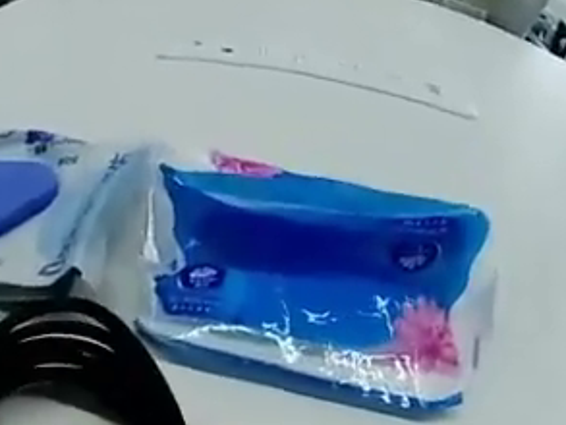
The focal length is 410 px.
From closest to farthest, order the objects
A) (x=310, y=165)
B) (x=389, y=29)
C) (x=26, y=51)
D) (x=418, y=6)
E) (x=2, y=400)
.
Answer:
1. (x=2, y=400)
2. (x=310, y=165)
3. (x=26, y=51)
4. (x=389, y=29)
5. (x=418, y=6)

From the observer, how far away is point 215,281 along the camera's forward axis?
156mm

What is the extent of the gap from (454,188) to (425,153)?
3.6 centimetres

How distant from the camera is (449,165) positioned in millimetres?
269

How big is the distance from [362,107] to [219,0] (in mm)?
342

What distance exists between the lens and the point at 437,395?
5.38 inches

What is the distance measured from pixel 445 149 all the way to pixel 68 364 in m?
0.274

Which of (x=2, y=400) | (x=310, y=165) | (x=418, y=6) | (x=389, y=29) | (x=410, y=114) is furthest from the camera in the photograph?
(x=418, y=6)

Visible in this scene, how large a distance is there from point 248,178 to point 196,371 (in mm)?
75

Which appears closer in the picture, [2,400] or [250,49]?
[2,400]

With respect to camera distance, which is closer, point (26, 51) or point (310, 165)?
point (310, 165)

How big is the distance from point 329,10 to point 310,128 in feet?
1.208

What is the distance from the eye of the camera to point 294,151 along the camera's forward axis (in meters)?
0.249

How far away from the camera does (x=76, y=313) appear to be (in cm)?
12.7

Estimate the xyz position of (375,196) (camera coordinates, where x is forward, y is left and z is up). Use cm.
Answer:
(15.6, -3.6, 0.7)

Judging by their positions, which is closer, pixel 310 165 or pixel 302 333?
pixel 302 333

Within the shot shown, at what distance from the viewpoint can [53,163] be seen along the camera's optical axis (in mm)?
208

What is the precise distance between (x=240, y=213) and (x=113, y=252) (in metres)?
0.064

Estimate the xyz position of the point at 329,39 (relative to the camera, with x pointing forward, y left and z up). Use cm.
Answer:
(43.2, -6.2, 19.3)

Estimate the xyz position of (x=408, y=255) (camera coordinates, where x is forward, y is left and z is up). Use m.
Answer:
(0.159, -0.051, -0.015)

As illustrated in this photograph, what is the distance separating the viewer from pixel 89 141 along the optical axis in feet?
0.779

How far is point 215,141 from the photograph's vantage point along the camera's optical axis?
0.247 metres

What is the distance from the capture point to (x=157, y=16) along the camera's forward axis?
1.505 feet
